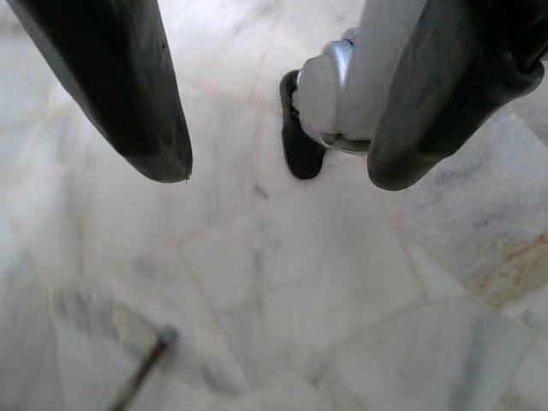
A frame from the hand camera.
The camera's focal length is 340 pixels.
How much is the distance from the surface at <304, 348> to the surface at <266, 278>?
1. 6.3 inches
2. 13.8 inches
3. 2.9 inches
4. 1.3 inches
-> 1
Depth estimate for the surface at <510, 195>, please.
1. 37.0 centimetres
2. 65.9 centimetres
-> 2
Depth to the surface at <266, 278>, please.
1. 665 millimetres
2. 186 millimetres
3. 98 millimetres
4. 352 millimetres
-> 1
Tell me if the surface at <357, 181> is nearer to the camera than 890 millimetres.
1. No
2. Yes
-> 2
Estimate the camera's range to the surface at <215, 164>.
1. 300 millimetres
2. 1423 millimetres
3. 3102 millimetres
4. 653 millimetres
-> 4
